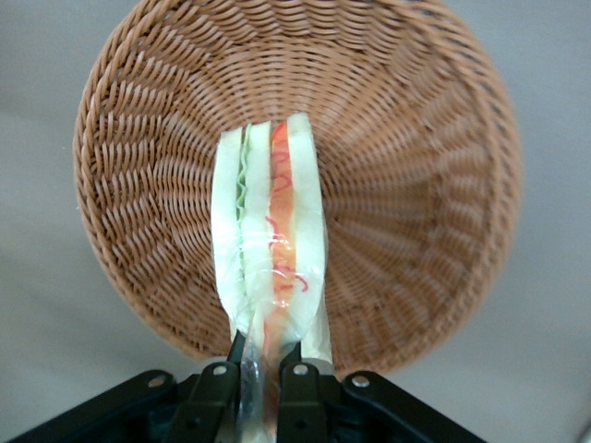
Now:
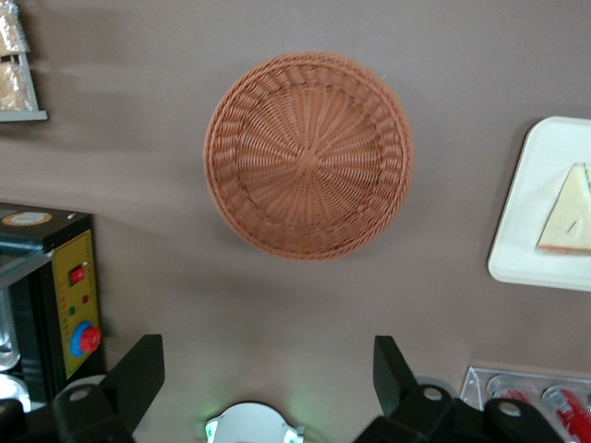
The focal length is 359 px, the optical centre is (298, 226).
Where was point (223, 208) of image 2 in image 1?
[102, 251]
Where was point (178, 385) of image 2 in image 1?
out of view
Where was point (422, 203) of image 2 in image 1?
[488, 315]
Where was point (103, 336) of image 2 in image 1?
out of view
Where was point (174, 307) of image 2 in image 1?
[34, 375]
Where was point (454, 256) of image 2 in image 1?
[522, 415]
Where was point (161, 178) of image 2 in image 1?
[25, 165]
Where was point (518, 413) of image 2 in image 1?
on the gripper
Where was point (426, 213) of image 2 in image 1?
[490, 334]
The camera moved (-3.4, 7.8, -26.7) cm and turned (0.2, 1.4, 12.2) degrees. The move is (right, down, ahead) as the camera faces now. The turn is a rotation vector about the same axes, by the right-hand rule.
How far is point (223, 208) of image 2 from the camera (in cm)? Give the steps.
In image 1: (102, 251)
Lens distortion: small
Corrected for the turn = (102, 251) rotated by (-0.2, -1.4, -12.2) degrees = (100, 295)
Parallax in x = 100 - 223 = -123 px
Pixels from centre = 100 - 298 = -198 px
Depth = (focal length · move right - pixels from centre · move ahead) / parallax = (359 · (-3.4) - (-198) · (-26.7)) / (-123) = (-1220.6 - 5286.6) / (-123) = -6507.2 / (-123) = 52.9 cm
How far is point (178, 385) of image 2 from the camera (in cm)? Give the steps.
In image 1: out of view, so can't triangulate
Depth by eye ≈ 71.8 cm
